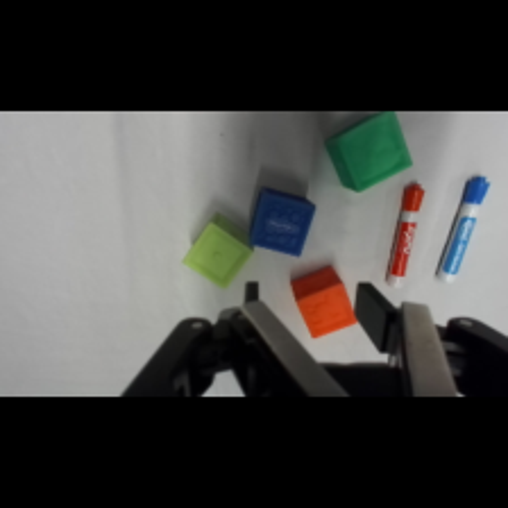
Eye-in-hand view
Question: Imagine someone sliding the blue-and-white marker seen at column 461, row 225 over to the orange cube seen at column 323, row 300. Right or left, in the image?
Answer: left

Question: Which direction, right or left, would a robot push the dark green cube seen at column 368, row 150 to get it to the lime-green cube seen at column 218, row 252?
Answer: left

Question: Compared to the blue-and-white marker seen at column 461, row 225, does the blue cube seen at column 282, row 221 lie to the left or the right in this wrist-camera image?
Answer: left

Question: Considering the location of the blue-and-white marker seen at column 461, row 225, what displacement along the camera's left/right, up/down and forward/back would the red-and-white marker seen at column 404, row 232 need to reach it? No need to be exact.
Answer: right: 7 cm; up: 1 cm; back: 0 cm

